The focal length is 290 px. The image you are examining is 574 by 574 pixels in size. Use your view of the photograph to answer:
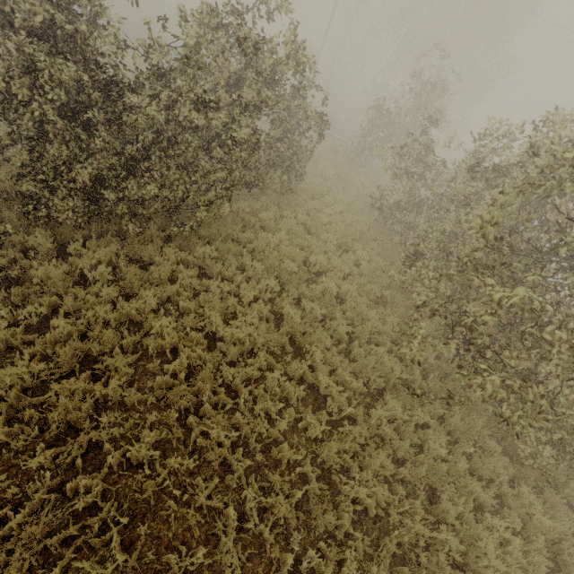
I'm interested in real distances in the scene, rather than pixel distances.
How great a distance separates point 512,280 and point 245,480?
555cm

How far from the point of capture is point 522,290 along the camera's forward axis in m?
4.45

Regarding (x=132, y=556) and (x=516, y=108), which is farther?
(x=516, y=108)

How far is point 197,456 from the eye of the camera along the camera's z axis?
15.4 ft

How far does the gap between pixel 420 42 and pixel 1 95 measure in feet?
108

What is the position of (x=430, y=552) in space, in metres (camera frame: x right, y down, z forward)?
(2.32, 4.29, 4.64)

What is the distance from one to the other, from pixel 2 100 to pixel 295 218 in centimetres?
810

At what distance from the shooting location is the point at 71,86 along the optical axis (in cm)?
506

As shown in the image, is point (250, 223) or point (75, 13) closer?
point (75, 13)

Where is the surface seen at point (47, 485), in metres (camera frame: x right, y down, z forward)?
(-3.19, 2.64, 3.82)

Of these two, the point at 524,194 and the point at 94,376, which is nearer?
the point at 524,194

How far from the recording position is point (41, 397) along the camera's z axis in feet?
14.2

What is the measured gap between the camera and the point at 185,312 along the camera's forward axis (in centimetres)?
656

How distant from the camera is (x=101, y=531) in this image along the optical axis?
3779 mm

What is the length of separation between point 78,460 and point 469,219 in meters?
8.18

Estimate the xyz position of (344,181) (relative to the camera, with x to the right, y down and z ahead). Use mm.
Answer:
(2891, -5267, 14344)

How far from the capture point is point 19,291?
548 centimetres

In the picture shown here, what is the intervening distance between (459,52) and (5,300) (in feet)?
103

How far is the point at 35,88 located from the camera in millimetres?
5008

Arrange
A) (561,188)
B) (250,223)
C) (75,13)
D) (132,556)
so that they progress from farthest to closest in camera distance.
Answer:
(250,223) → (75,13) → (561,188) → (132,556)

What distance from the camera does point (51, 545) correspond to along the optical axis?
3.56 m

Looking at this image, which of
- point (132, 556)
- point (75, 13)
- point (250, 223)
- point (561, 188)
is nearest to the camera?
point (132, 556)
